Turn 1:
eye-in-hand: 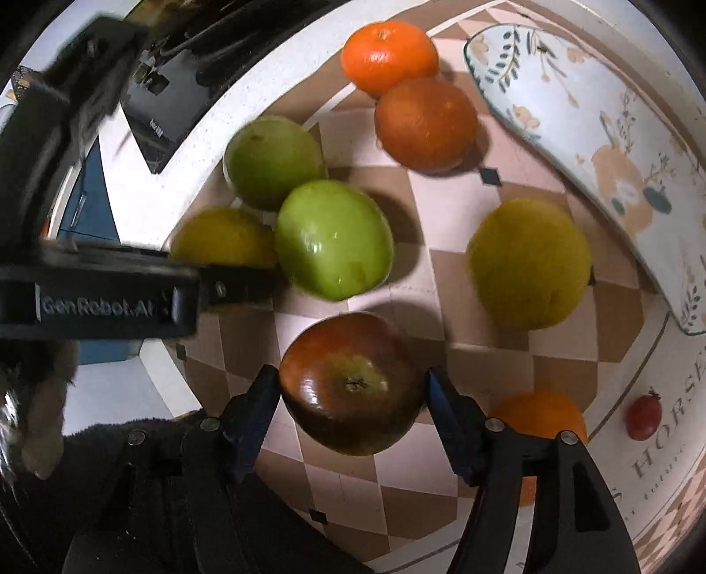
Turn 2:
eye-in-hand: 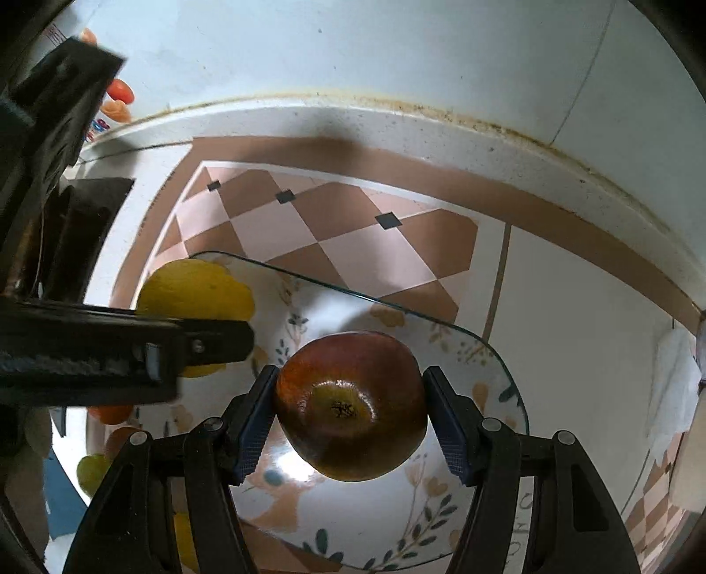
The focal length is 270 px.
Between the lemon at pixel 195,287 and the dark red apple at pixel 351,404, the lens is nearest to the dark red apple.
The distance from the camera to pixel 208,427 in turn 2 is 7.3 centimeters.
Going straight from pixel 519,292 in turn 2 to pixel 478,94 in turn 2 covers 13.0 centimeters.
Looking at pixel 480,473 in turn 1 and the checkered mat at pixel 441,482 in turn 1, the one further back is the checkered mat at pixel 441,482 in turn 1.
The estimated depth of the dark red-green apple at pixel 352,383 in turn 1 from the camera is 9.0 centimeters.
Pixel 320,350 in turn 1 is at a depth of 9.6 centimeters.
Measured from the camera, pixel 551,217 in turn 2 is 15.9 centimeters away.
